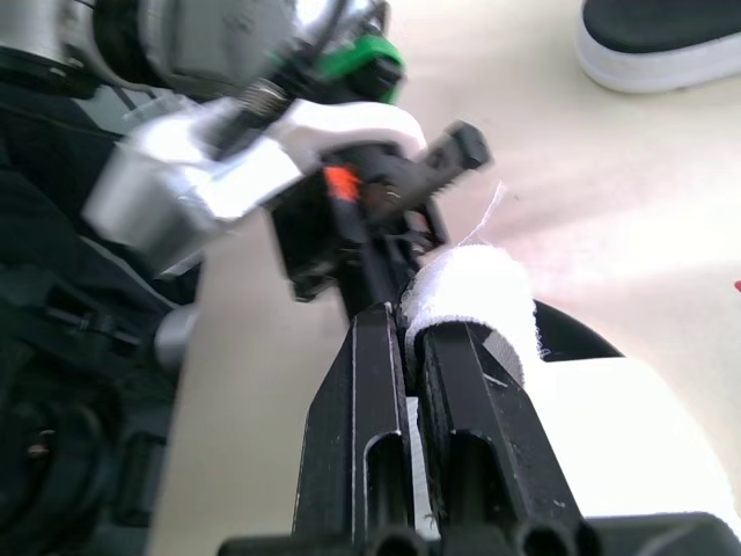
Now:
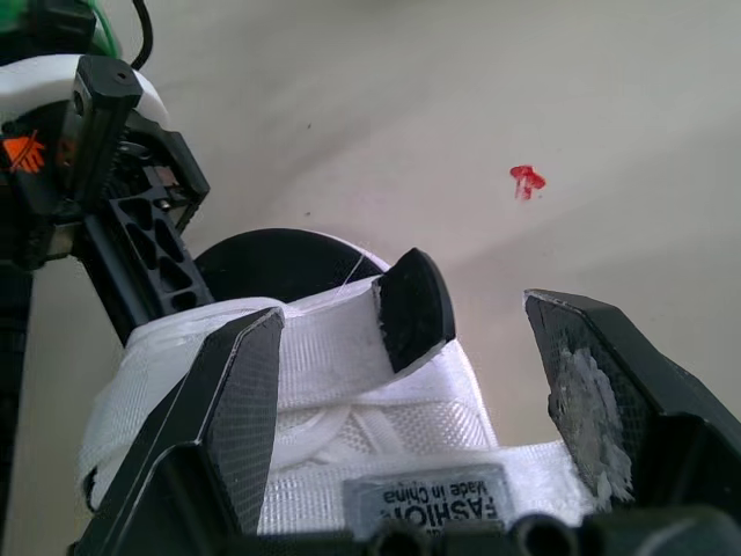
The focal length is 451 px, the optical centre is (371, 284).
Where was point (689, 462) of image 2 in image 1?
on the gripper
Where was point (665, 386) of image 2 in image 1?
on the gripper
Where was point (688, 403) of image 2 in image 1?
on the gripper
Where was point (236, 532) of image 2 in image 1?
on the gripper
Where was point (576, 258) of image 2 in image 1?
out of view
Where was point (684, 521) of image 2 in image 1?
on the gripper
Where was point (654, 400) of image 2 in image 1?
on the gripper
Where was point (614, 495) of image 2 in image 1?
on the gripper
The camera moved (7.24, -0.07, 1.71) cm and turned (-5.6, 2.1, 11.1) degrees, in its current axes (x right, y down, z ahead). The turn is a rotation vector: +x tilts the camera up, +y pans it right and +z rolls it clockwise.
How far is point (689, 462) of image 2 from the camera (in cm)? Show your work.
In image 1: it moves with the camera, so can't triangulate
Depth by eye ≈ 6.1 cm
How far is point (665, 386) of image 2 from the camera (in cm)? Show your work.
In image 1: it moves with the camera, so can't triangulate
Depth by eye ≈ 6.4 cm
